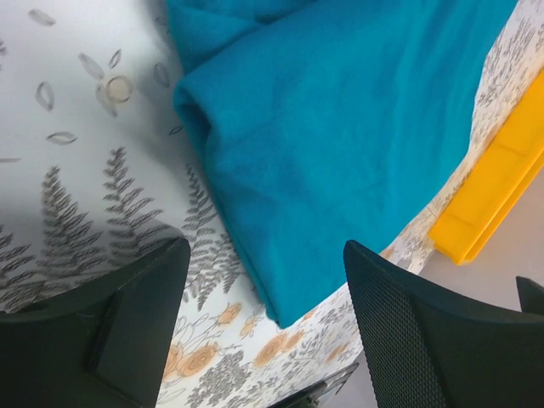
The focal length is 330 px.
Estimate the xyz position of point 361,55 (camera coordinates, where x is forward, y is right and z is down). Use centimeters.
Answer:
(13.4, 3.9, -6.1)

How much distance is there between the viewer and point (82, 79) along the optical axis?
90mm

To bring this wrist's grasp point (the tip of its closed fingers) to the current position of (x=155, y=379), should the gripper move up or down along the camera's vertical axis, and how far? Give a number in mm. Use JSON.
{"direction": "down", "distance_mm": 40}

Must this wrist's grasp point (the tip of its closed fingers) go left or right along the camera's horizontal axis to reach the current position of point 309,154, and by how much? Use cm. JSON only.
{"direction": "right", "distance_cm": 2.1}

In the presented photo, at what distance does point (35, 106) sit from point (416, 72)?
17.7 cm

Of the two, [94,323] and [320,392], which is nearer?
[94,323]

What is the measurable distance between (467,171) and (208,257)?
48.0 centimetres

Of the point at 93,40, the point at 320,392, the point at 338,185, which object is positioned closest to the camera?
the point at 93,40

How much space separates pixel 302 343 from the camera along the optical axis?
0.372 m

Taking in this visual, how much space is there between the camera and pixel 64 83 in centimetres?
8.7

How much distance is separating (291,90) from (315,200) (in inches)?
2.61

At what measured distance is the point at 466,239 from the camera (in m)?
0.499

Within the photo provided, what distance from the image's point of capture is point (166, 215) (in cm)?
13.6

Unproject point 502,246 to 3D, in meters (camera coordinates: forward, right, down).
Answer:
(0.679, 0.490, 0.080)

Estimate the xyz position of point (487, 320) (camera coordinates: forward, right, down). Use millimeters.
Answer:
(61, 41, 21)

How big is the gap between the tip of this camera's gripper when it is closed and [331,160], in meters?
0.054

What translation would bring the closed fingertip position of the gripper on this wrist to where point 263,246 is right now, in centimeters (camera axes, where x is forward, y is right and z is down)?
(1.3, 0.1, 0.1)

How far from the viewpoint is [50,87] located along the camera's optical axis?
0.281 ft

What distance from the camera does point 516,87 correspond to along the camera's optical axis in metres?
0.436

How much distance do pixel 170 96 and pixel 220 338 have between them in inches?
6.82

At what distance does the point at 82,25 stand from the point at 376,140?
0.144 meters

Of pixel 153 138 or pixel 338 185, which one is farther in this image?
pixel 338 185

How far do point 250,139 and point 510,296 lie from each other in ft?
2.483

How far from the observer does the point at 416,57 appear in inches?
6.74

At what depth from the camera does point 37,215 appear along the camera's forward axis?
0.330 feet

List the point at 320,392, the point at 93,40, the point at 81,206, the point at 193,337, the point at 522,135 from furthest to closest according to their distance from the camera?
the point at 320,392, the point at 522,135, the point at 193,337, the point at 81,206, the point at 93,40

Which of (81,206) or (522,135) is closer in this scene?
(81,206)
